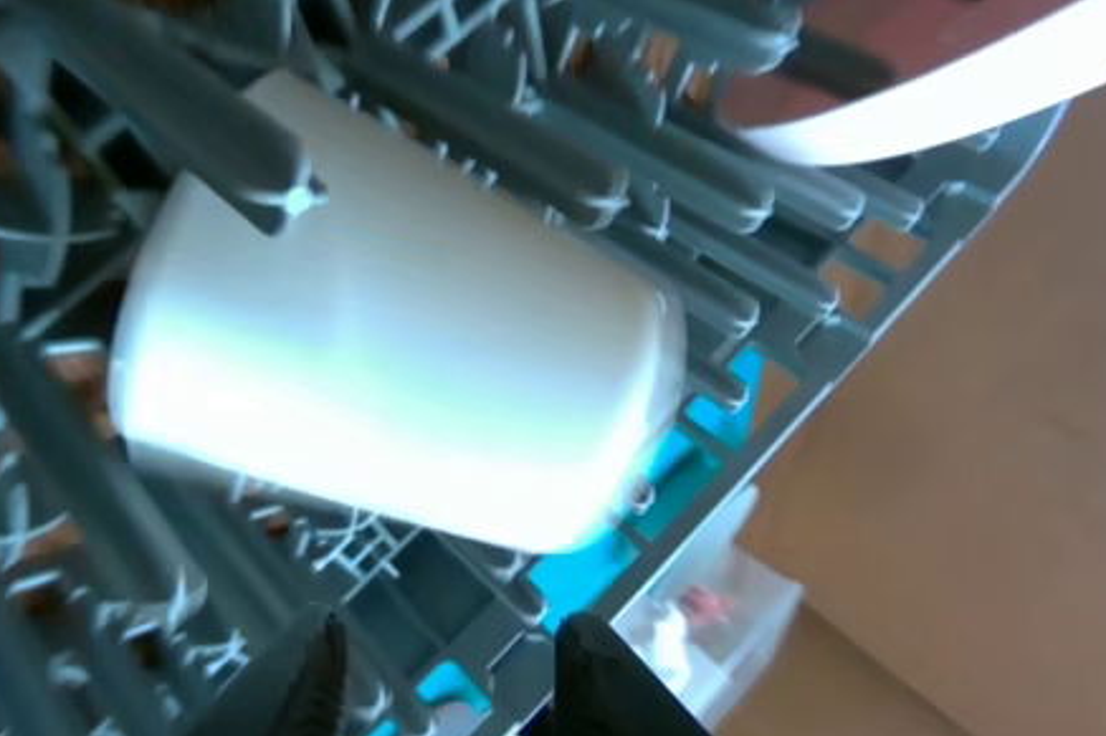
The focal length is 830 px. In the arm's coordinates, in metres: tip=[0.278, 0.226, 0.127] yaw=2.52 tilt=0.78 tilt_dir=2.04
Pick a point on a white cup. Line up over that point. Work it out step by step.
White cup: pixel (398, 378)
Spot straight below the gripper: (181, 349)
Gap right in the image ≈ 0.026 m
Gap up in the image ≈ -0.007 m
Image right, in the arm's axes = (cos(yaw), sin(yaw)) = (cos(2.52), sin(2.52)) = (-0.813, 0.582)
Image up, in the arm's axes = (-sin(yaw), cos(yaw)) = (-0.582, -0.813)
Move = gap right × image right + gap up × image up = 0.026 × (-0.813, 0.582) + (-0.007) × (-0.582, -0.813) = (-0.017, 0.021) m
Target = tip + move = (0.278, 0.226) + (-0.017, 0.021) = (0.261, 0.247) m
Length of the move = √((-0.017)² + 0.021²) = 0.027 m
Lined up before moving (within 0.02 m)? 0.027 ≥ 0.02, so no
